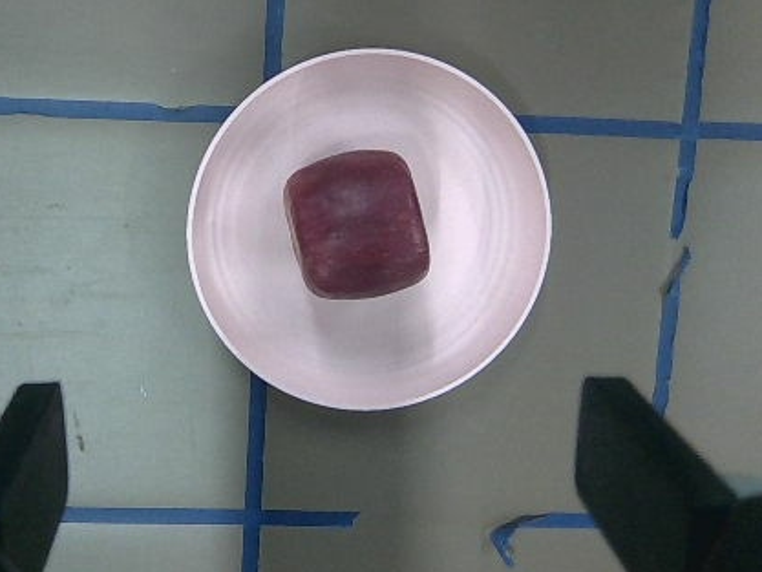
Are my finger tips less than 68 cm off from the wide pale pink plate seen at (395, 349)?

yep

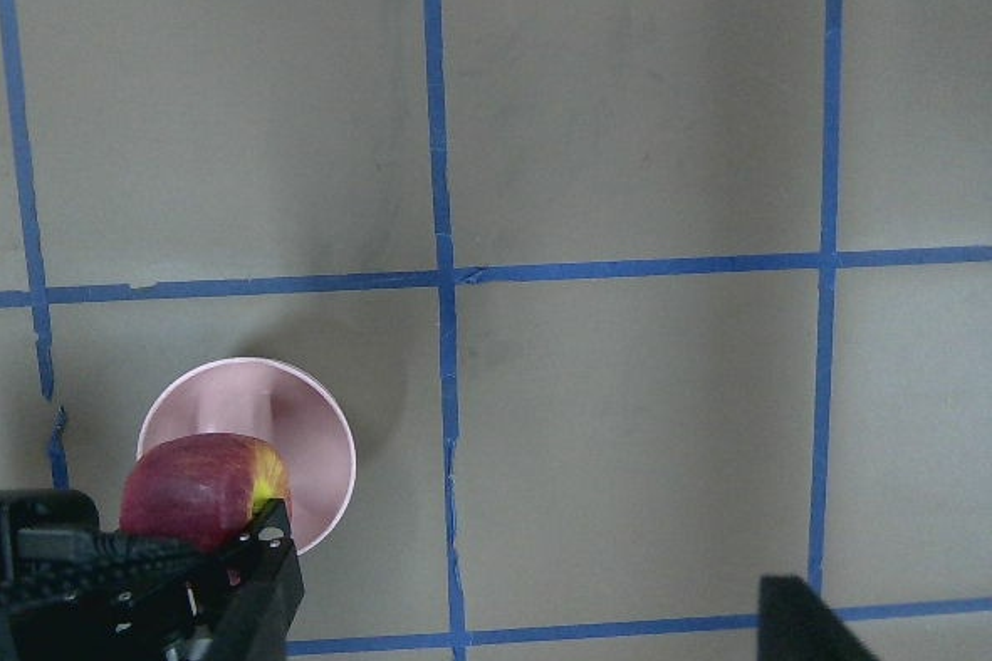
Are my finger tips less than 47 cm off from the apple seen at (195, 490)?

yep

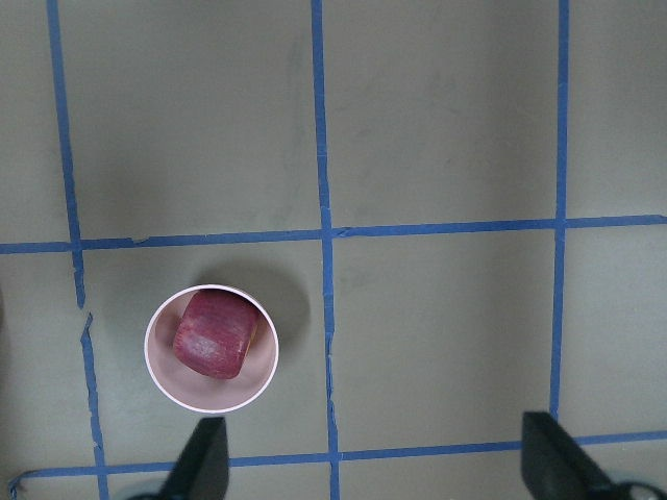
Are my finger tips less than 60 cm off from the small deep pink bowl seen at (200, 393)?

yep

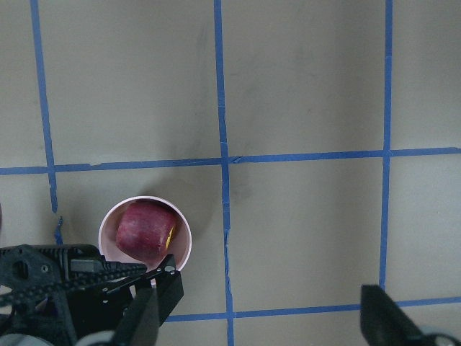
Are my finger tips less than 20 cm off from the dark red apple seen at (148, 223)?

nope

